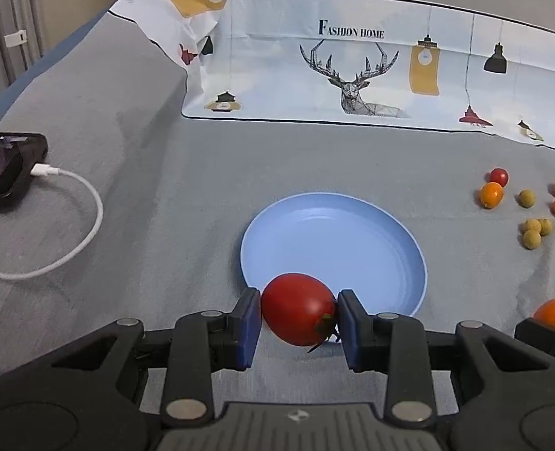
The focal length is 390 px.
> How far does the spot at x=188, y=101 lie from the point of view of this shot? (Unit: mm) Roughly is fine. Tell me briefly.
Around 604 mm.
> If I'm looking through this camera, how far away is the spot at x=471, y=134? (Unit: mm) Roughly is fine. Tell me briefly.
Around 618 mm.
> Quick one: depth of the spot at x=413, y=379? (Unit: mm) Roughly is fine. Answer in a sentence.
Its depth is about 71 mm.
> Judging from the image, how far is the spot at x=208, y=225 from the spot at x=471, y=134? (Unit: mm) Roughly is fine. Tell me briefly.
About 494 mm.
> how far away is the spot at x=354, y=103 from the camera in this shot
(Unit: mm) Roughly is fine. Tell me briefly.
Looks like 653 mm.
